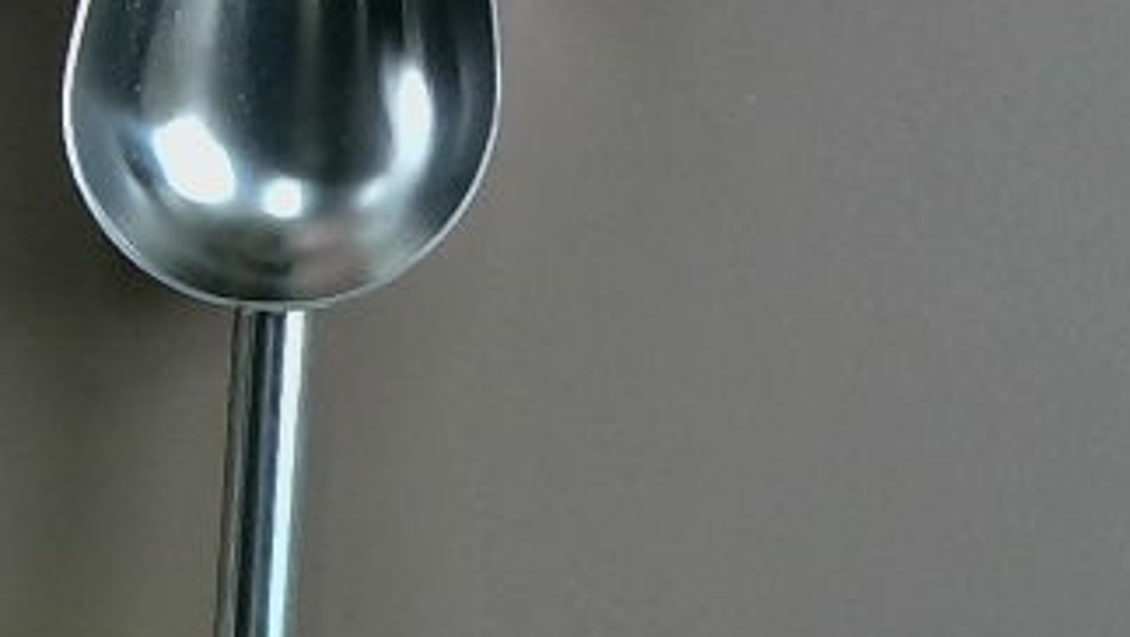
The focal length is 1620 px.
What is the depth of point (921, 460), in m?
0.395
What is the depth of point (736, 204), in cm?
39.4
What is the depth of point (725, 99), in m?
0.392
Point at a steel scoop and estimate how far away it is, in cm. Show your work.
Pixel: (285, 47)
Edges: (96, 220), (453, 220)
Size in the image = 453 - 96 = 357 px
True size: about 7.8 cm
Distance from the camera = focal length * true size / size in the image = 1620 * 7.8 / 357 = 35.4 cm
